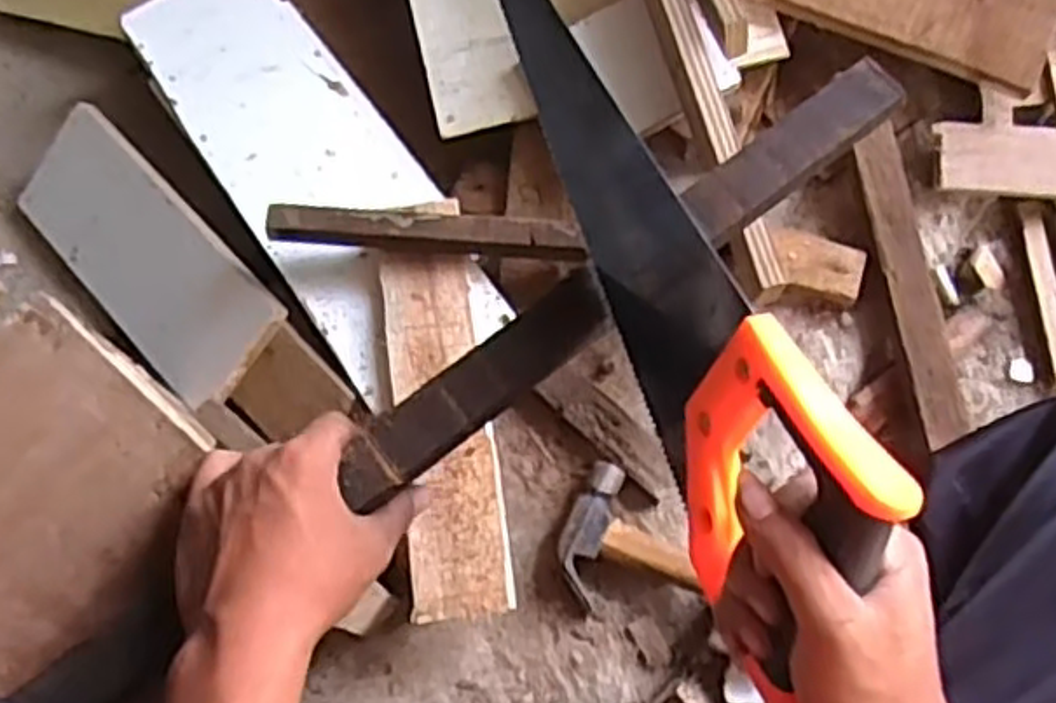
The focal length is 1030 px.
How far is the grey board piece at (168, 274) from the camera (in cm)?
77.7
